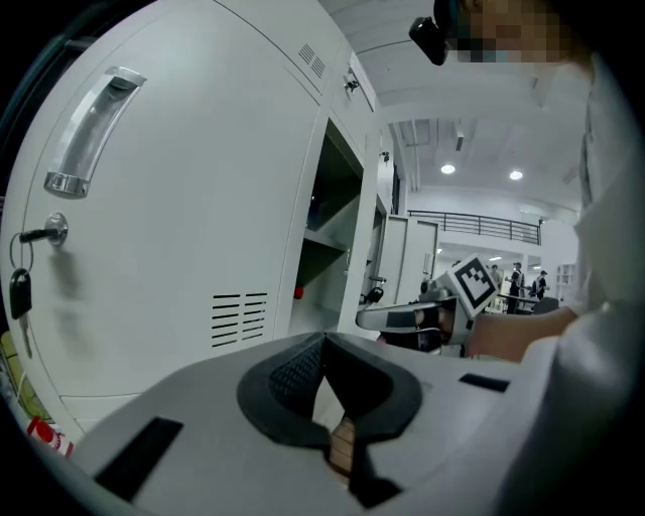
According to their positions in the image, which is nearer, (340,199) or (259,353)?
(259,353)

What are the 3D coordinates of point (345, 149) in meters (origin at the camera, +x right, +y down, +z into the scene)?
(0.051, -0.247, 0.302)

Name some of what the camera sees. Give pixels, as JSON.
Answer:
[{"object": "closed locker door", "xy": [172, 202]}]

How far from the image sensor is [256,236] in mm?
157

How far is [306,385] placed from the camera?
7.4 cm

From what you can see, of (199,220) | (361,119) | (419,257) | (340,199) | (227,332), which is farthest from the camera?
(419,257)

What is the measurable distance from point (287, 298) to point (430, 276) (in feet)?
2.19

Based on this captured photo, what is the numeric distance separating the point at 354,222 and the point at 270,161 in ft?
1.15

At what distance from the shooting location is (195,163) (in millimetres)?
91

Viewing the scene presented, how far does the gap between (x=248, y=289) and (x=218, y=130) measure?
16.3cm

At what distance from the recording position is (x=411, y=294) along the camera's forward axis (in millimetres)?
624

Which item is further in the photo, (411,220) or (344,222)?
(411,220)

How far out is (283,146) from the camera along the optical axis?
6.28 inches

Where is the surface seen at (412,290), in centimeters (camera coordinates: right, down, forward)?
(40.7, 14.8, 62.3)

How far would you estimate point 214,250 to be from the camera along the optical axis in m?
0.12

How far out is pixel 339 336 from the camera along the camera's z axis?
0.10m

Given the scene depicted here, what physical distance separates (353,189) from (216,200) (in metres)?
0.44

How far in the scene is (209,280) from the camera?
12.1 centimetres
